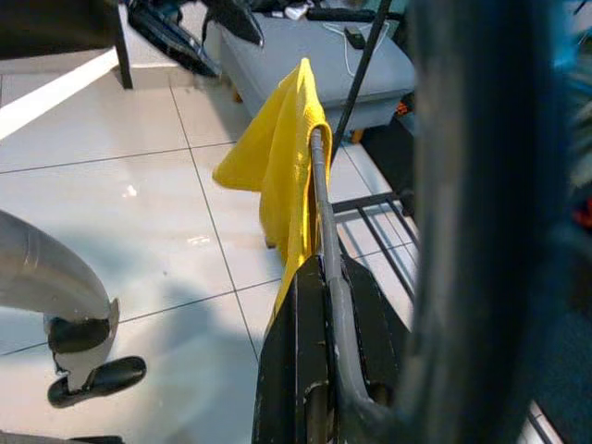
From the viewpoint of this photo, pixel 103,411 is 747 mm away.
Behind pixel 330,325, at a greater camera distance, sits pixel 315,189, by 51 mm.
The range from the camera to pixel 112,425 is 737 mm.
Measured from the camera, pixel 527,192 is 43 mm away.
In camera coordinates, pixel 226,317 has a depth of 916 mm.
The camera is separated from pixel 186,241 by 1021 mm.
